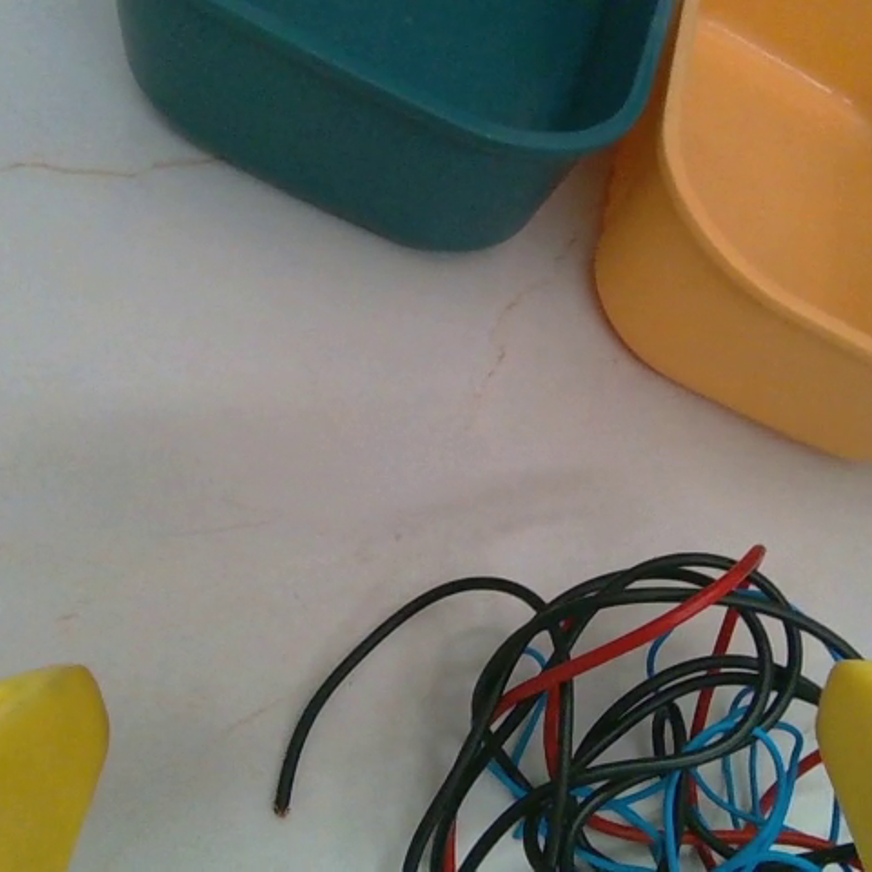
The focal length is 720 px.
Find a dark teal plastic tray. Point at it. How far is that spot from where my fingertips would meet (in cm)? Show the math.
Where the fingertips would meet: at (459, 700), depth ~ 9.4 cm
Dark teal plastic tray: at (424, 118), depth ~ 17.6 cm
Ahead = object depth - fingertip depth = 17.6 - 9.4 = 8.2 cm
Right of the fingertips ~ -0.7 cm
Down from the fingertips ~ -11.3 cm
Total distance = sqrt(ahead**2 + right**2 + down**2) = sqrt(8.2**2 + (-0.7)**2 + (-11.3)**2) = 14.0 cm
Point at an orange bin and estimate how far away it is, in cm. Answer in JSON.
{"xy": [812, 258], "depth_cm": 30.6}
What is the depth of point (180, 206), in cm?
21.5
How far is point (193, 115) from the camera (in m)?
0.21
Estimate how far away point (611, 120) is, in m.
0.19
